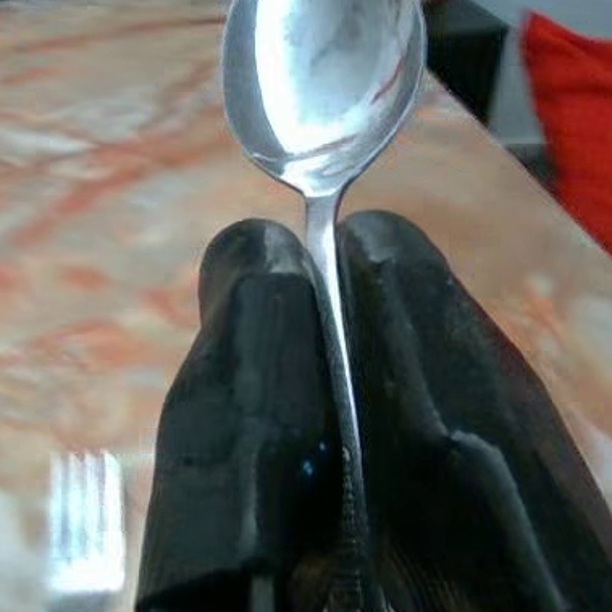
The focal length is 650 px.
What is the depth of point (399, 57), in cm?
11.4
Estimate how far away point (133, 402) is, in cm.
26.5
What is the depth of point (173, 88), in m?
0.509
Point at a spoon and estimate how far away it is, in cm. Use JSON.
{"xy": [323, 58], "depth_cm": 11.8}
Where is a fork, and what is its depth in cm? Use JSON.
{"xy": [86, 503], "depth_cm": 22.8}
